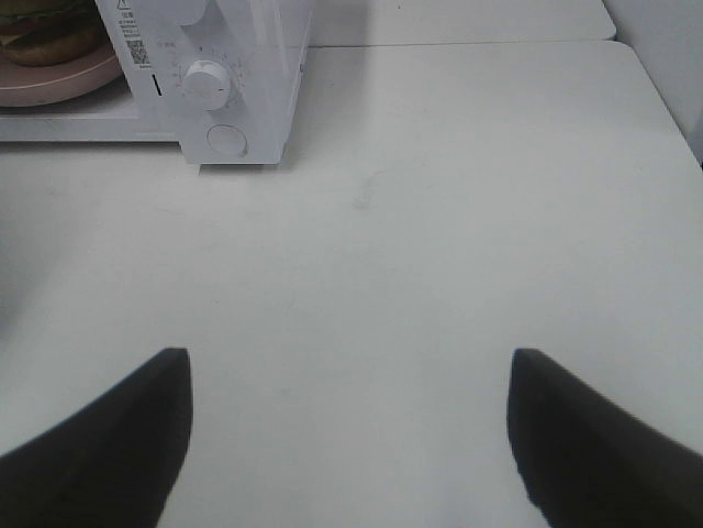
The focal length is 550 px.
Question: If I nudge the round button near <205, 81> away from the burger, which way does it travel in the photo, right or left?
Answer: right

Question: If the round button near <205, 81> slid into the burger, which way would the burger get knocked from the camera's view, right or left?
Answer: left

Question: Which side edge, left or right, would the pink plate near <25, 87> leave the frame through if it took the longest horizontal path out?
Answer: right

